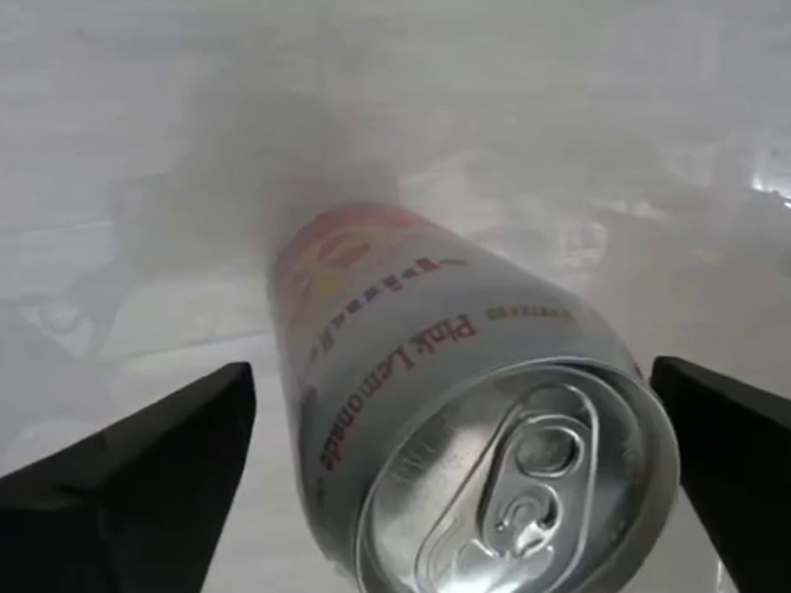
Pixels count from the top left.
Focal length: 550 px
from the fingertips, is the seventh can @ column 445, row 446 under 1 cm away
no
